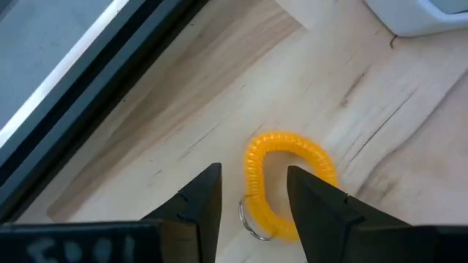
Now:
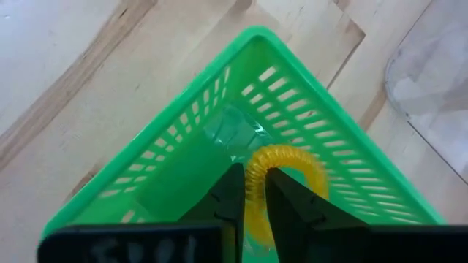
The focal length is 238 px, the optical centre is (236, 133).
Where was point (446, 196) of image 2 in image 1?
out of view
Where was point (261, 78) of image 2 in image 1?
out of view
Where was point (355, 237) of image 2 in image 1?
on the gripper
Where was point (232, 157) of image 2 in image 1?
out of view
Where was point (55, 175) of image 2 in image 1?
out of view
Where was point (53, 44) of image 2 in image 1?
out of view
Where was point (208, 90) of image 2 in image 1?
out of view
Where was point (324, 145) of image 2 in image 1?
out of view
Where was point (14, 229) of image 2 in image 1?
out of view
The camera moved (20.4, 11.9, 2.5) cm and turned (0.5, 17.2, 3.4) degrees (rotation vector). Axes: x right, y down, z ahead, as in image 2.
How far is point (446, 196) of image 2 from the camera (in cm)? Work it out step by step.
Match in image 1: out of view, so can't triangulate
Depth by eye ~ 19.2 cm
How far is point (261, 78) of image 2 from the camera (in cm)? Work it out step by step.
Match in image 1: out of view, so can't triangulate
Depth by eye ~ 11.8 cm
